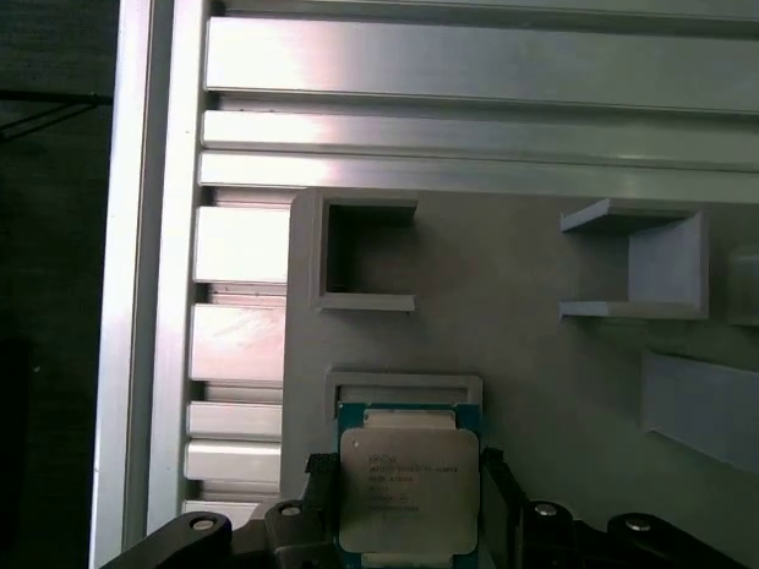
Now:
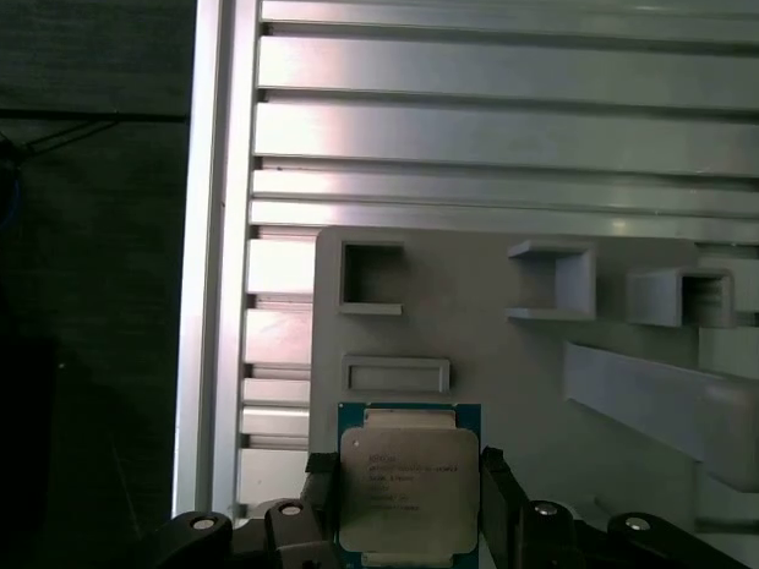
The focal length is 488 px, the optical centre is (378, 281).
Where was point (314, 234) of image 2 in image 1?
[287, 199]
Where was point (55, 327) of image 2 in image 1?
[30, 327]
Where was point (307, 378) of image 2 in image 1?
[279, 401]
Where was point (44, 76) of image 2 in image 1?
[19, 58]
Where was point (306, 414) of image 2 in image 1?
[276, 451]
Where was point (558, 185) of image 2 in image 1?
[629, 131]
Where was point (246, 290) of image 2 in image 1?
[194, 277]
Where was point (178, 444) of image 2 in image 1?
[96, 494]
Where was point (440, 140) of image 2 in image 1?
[464, 68]
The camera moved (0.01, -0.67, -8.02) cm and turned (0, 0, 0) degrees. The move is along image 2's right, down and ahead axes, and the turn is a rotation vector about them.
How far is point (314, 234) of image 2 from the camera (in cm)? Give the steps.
Same point in image 1: (287, 199)
Lens distortion: small
Corrected for the turn = (287, 199) rotated by (0, 0, 0) degrees = (287, 199)
Parallax in y = 199 - 234 = -35 px
Pixels from centre = 199 - 281 = -82 px
Depth = (focal length × move down - pixels from centre × move ahead) / parallax = (488 × (-0.67) - (-82) × (-8.02)) / (-35) = (-326.96 - 657.64) / (-35) = -984.6 / (-35) = 28.1 cm
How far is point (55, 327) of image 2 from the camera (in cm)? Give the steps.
Same point in image 1: (30, 327)
Lens distortion: small
Corrected for the turn = (30, 327) rotated by (0, 0, 0) degrees = (30, 327)
Parallax in x = 30 - 55 = -25 px
Pixels from centre = 30 - 378 = -348 px
Depth = (focal length × move right - pixels from centre × move ahead) / parallax = (488 × 0.01 - (-348) × (-8.02)) / (-25) = (4.88 - 2790.96) / (-25) = -2786.08 / (-25) = 111.4 cm
